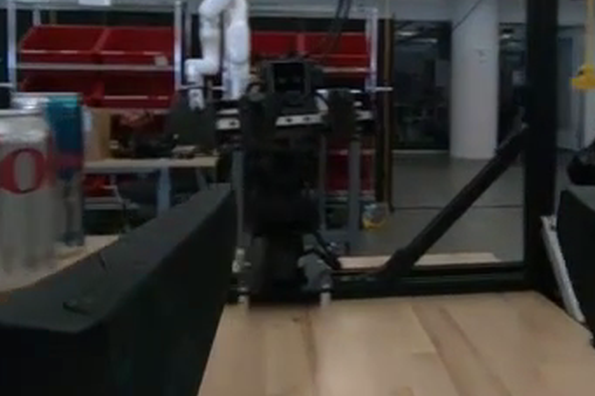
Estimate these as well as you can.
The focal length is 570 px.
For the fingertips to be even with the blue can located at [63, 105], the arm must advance 0.34 m.
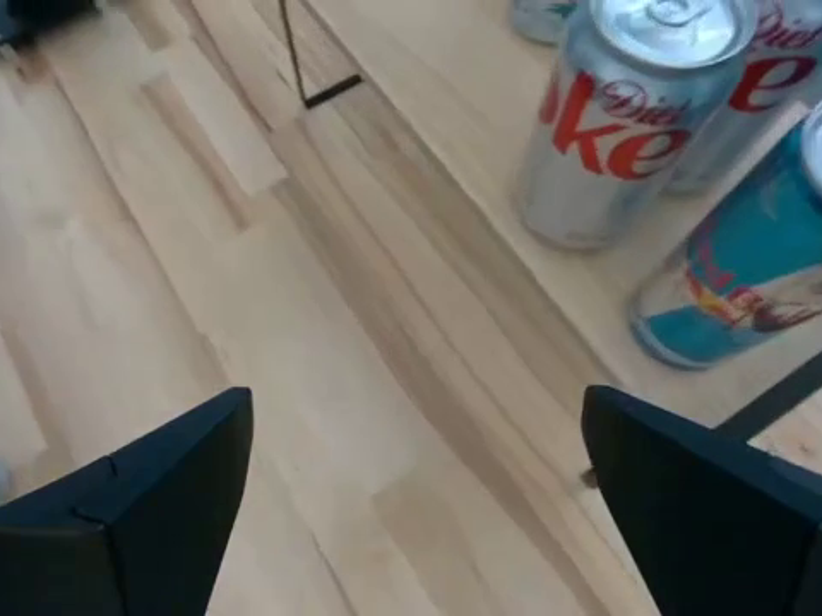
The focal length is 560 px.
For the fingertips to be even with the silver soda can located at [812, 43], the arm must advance 0.13 m.
